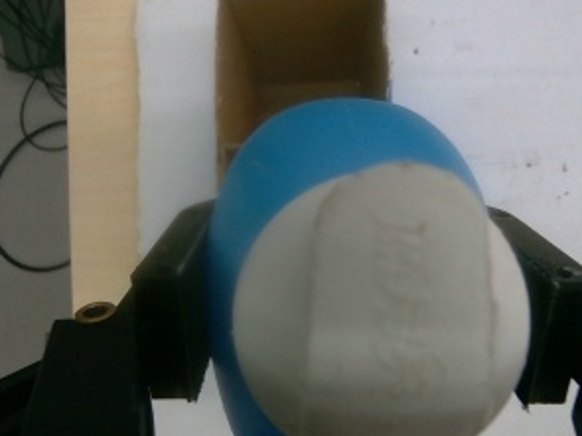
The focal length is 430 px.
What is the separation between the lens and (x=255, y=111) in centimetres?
38.4

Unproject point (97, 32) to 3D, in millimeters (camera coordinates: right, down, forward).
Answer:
(-207, -198, 460)

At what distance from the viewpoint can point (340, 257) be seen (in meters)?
0.06

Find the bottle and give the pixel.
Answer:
(277, 178)

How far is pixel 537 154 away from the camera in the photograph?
38.8 centimetres

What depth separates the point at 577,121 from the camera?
387 mm

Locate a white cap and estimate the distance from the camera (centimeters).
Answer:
(379, 302), 5.9 centimeters

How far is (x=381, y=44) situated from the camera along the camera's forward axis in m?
0.26

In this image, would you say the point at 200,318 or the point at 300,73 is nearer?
the point at 200,318

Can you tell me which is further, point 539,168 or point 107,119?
point 107,119

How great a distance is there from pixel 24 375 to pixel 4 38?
144.9 cm

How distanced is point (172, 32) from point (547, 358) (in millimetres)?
454

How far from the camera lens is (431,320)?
0.193ft

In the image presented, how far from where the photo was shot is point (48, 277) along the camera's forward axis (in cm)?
117.4

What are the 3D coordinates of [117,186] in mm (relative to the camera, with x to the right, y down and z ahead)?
(-179, -33, 446)

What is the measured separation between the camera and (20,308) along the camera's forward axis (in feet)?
3.87

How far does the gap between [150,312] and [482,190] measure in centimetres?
37.7

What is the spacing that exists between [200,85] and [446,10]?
0.25 m
